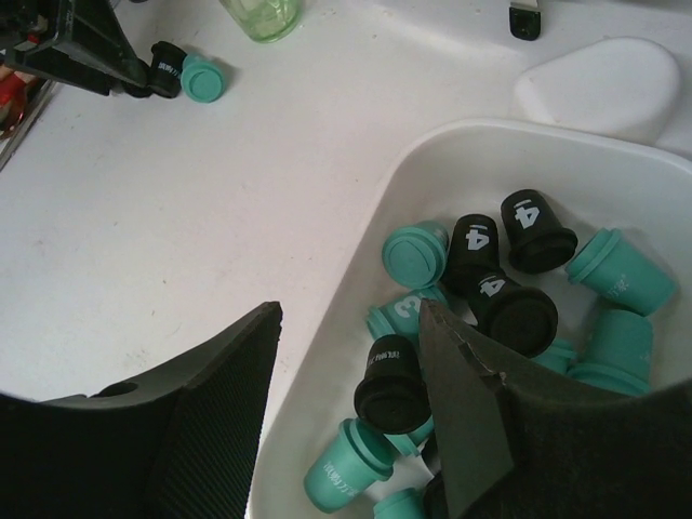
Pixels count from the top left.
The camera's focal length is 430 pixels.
* **camera distance difference point column 165, row 124 vs point column 466, row 358:** 11.8 inches.
* **point column 47, row 154 depth estimate:** 16.8 inches.
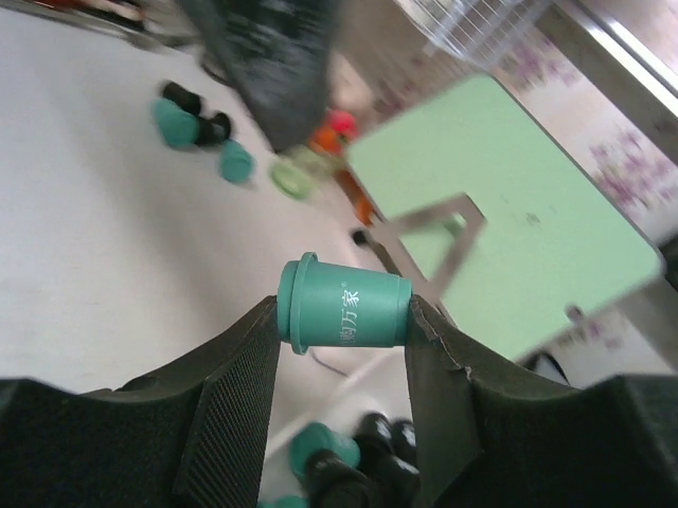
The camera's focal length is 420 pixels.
* **camera distance difference point column 397, row 71 vs point column 580, row 279:** 10.0 inches.
* **point column 411, row 351 depth estimate:** 4.8 inches.
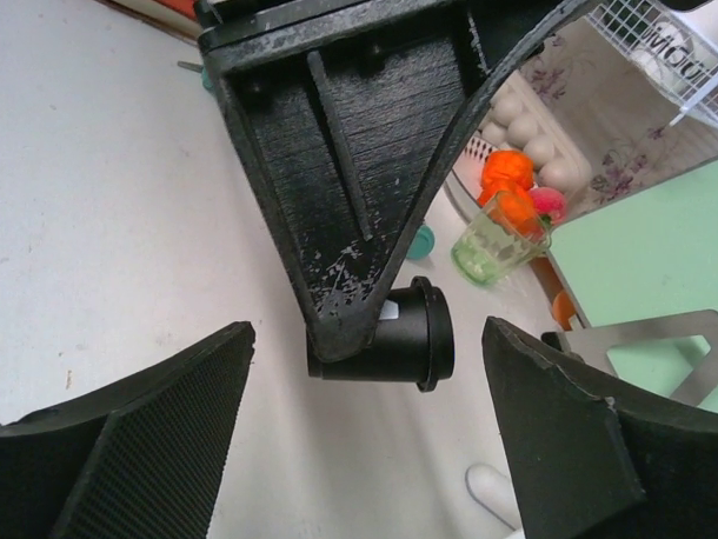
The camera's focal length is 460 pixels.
* **camera distance difference point column 38, row 68 vs point column 201, row 505:** 8.8 inches.
* **point column 482, row 420 depth estimate:** 14.1 inches.
